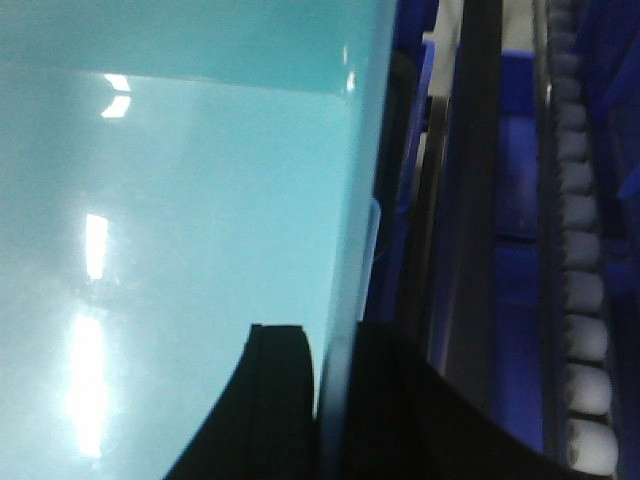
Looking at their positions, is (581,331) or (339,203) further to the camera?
(581,331)

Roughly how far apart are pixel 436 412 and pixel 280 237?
0.478 feet

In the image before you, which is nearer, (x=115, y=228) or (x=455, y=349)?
(x=115, y=228)

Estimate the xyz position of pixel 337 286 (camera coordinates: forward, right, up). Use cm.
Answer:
(10.7, 0.4, -1.4)

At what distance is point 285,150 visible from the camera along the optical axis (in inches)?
8.79

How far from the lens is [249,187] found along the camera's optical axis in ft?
0.709

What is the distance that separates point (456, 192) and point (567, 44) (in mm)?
259

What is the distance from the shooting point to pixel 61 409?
0.202 metres

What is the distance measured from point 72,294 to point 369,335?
0.154 metres

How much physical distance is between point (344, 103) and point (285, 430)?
0.185 metres

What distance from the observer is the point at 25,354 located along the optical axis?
20.4 cm

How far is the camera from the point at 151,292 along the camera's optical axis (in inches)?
8.18

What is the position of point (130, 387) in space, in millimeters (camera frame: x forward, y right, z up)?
(204, -77, -67)

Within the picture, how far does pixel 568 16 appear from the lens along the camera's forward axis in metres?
0.534

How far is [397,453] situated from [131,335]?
0.162 m

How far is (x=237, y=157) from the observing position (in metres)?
0.219

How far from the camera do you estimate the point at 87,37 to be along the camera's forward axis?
0.724 ft

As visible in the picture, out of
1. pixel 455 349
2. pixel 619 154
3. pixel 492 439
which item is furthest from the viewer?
pixel 619 154

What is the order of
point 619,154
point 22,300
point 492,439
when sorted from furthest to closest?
point 619,154, point 22,300, point 492,439

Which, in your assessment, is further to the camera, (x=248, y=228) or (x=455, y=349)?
(x=455, y=349)

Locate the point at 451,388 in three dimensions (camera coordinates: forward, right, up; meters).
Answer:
(0.083, 0.022, -0.027)

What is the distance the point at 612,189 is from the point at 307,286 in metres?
0.319

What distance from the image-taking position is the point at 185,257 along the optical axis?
210 mm
